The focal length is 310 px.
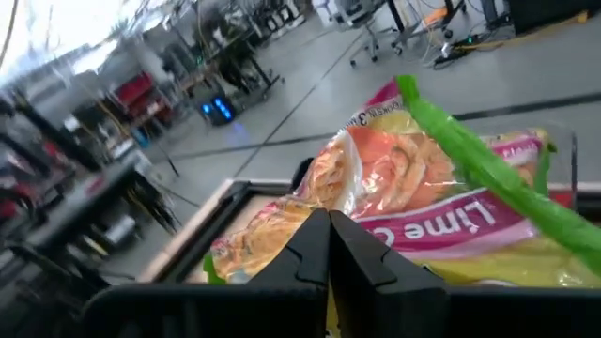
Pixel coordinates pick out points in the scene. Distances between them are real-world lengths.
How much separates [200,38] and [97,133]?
83.21 inches

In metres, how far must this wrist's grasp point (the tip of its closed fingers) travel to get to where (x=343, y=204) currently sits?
0.013

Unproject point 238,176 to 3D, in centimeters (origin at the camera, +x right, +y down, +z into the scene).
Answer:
(-62.7, 5.3, 312.4)

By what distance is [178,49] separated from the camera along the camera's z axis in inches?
186.49

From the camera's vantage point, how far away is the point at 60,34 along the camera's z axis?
4.070 meters

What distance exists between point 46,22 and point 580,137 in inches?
218.44

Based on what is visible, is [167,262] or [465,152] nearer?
[465,152]

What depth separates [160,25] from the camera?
4.577 m

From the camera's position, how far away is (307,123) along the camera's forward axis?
3.169m

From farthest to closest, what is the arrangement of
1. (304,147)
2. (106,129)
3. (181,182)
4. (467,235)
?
(106,129) > (181,182) > (304,147) > (467,235)

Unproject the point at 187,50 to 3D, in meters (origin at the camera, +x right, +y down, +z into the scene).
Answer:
(-1.779, -1.894, 4.787)

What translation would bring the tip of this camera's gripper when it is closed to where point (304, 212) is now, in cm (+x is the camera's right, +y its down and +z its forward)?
(-0.9, -0.1, 1.7)

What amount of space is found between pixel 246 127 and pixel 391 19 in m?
2.246

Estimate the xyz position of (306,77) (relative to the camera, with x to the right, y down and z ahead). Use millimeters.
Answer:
(86, -1347, 4416)

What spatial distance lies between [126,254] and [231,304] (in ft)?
12.043

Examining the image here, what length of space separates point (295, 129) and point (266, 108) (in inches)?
52.45

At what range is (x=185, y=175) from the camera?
13.768ft

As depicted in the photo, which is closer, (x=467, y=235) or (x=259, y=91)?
(x=467, y=235)

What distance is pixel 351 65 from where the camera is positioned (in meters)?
3.794

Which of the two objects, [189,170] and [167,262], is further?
[189,170]

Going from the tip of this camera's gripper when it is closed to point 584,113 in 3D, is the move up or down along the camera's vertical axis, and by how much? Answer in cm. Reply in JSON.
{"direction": "up", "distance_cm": 28.5}

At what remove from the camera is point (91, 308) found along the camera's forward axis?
0.035 meters

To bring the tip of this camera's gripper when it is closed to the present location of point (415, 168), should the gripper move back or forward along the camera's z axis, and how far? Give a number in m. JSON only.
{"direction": "forward", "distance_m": 0.023}

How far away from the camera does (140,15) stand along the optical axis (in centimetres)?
445.5

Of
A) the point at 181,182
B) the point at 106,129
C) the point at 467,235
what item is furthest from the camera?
the point at 106,129

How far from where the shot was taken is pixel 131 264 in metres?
2.876

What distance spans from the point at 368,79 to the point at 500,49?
1212 millimetres
